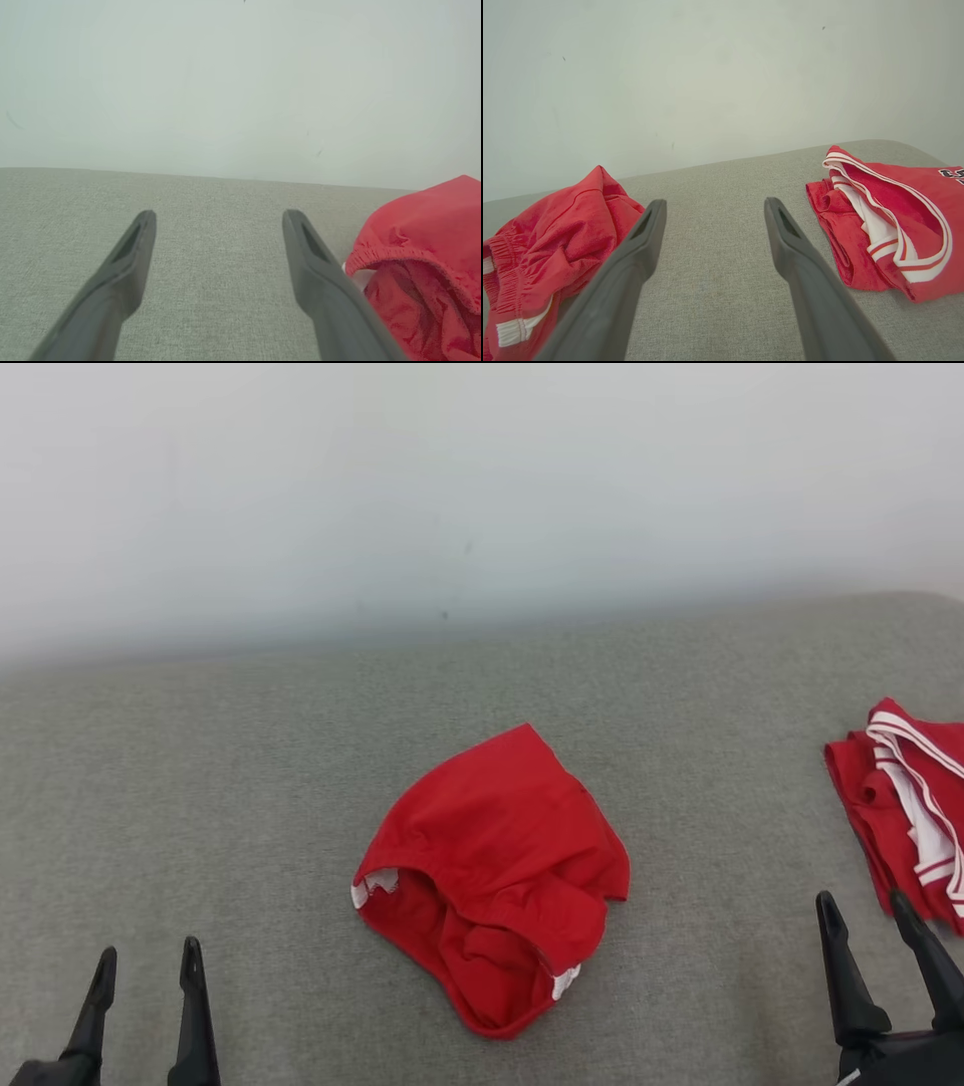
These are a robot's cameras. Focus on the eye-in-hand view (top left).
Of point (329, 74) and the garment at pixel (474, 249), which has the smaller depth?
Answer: The garment at pixel (474, 249)
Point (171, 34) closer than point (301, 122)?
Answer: Yes
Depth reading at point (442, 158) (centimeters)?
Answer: ~67.3 cm
